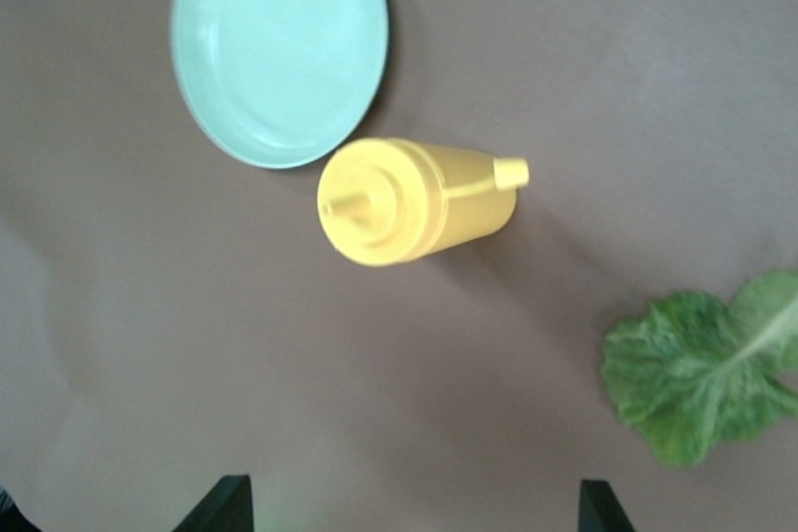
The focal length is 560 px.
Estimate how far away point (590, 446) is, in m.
0.428
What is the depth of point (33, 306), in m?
0.630
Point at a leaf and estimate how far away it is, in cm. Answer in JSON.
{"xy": [721, 360], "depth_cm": 36.7}
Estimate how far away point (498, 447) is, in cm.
45.5
